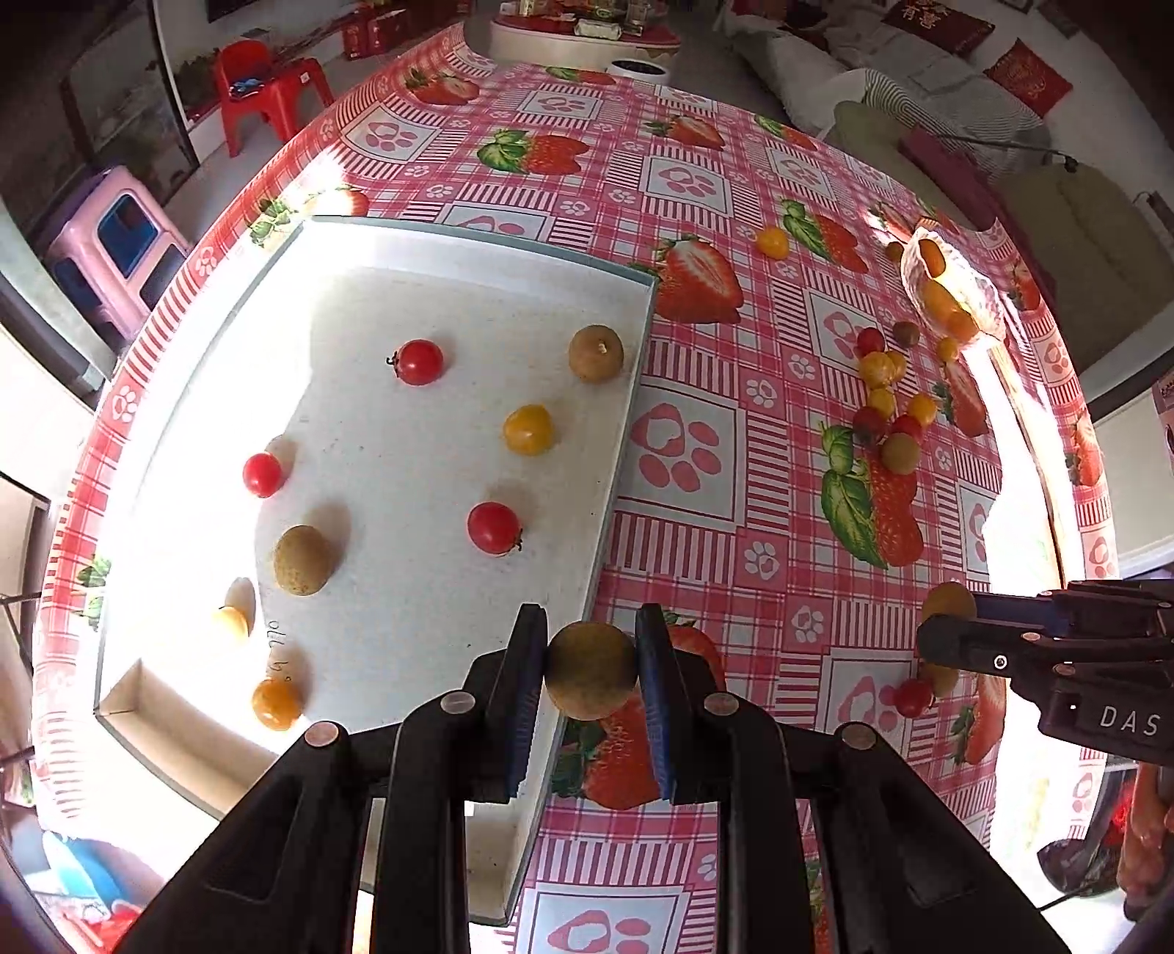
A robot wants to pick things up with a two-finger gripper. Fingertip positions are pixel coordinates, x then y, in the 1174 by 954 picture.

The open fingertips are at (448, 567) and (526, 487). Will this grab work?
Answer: Yes

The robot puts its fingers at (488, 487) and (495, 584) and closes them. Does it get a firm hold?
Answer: Yes

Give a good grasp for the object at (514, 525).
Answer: [[443, 541], [546, 527]]

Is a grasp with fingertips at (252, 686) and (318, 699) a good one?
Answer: Yes

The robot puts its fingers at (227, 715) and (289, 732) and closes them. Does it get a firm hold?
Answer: No

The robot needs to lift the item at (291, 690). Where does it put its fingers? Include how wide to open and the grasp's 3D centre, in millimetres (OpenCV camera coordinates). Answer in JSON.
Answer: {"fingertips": [[269, 653], [300, 754]], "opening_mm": 44, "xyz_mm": [-127, 84, 141]}

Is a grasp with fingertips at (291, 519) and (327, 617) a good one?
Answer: Yes

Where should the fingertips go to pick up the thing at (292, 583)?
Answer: [[292, 620], [332, 511]]

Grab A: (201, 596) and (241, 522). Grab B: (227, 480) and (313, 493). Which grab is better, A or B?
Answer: B

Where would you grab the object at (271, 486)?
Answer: [[246, 518], [295, 443]]

